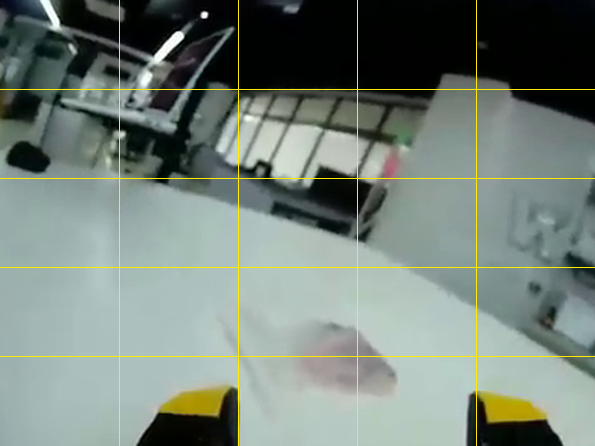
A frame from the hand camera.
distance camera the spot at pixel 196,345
0.19 meters
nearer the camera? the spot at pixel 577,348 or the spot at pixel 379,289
the spot at pixel 379,289
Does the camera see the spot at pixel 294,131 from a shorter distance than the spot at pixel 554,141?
no
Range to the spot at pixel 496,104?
2.25 meters
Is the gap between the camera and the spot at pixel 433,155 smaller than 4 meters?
yes
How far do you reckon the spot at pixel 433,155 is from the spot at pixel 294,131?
2.77 meters
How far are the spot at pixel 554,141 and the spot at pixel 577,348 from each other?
1.79 meters
